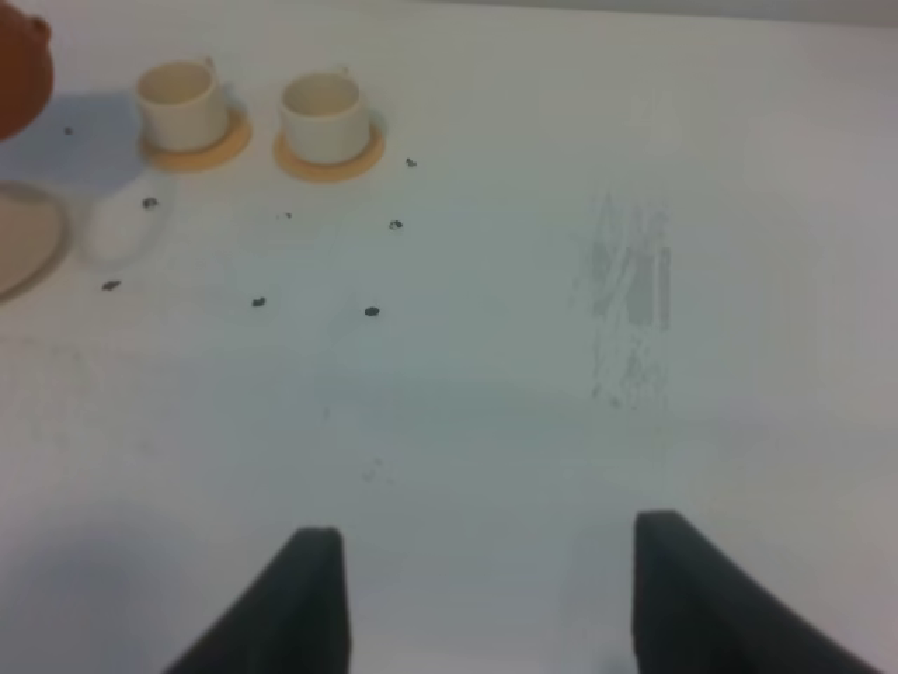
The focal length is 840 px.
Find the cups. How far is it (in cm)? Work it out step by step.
Location: (180, 103)
Opposite edges: (175, 62), (190, 152)
Size in the image = sqrt((190 - 175)^2 + (152 - 62)^2) = 91 px
Physical size: about 6.0 cm
Distance from the camera = focal length * physical size / size in the image = 840 * 6.0 / 91 = 55.4 cm
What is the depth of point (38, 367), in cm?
45.6
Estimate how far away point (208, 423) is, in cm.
42.8
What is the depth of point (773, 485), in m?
0.394
